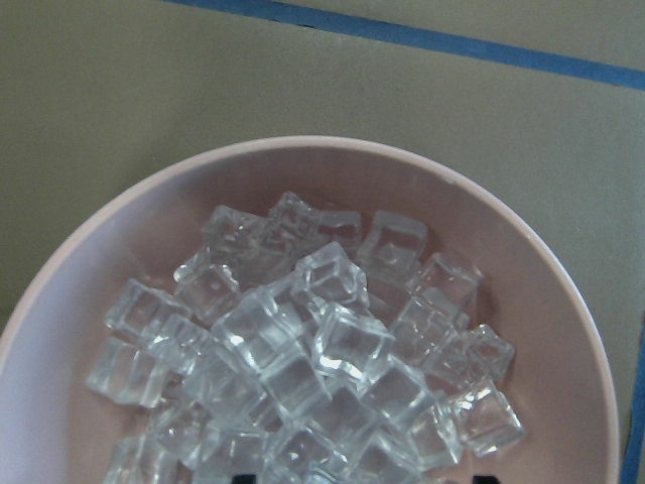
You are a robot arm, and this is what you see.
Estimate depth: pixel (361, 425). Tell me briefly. Pixel (361, 425) sits about 18.5 cm away.
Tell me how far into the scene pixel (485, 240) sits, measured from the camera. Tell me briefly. About 16.9 cm from the camera.
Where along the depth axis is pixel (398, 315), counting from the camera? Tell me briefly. About 19.3 cm.
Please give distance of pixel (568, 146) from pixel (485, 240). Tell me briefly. About 12.1 cm, straight-line.
